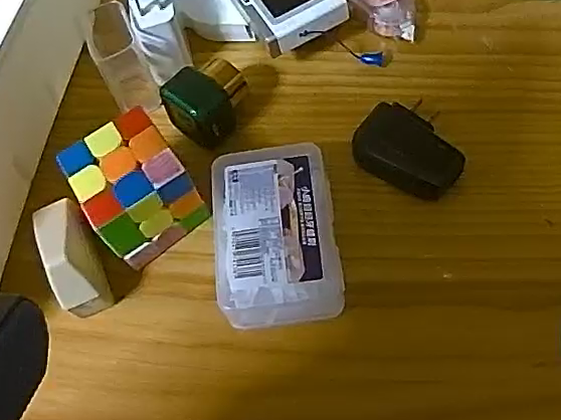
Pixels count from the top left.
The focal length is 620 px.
If a marble started at the black plug and rolled straight toward the right edge of the photo, would it cross the photo's centre line?
[a] no [b] yes
[a]
The black plug should sit in the middle of the final image. Adding canvas is not allowed, only trimming: which side, left or right?
[a] right [b] left
[b]
